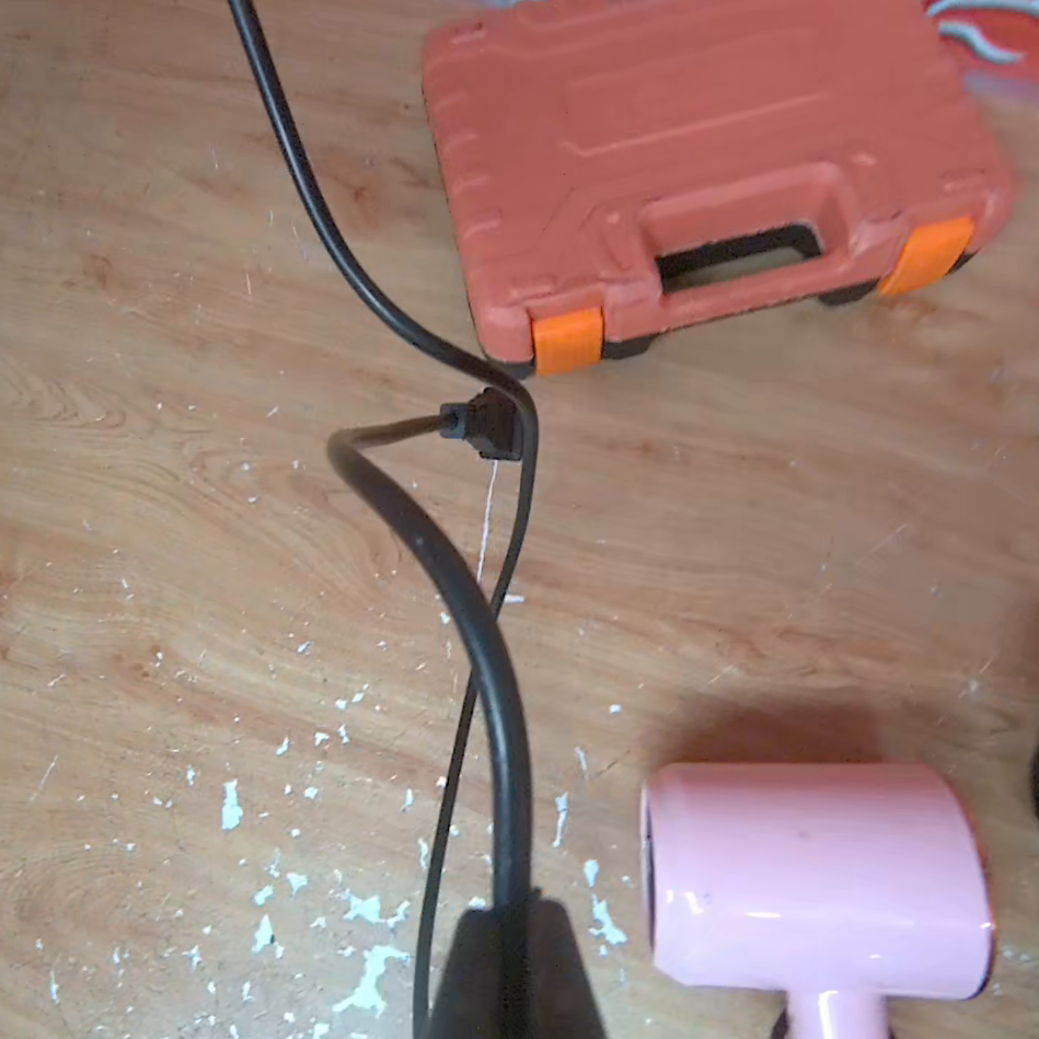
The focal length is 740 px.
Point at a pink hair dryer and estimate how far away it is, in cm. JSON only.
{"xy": [818, 892], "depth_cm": 25.2}
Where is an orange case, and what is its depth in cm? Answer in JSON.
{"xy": [694, 108], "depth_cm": 37.6}
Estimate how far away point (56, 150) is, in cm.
47.2
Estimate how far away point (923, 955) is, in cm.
24.9
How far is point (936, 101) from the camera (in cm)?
36.8
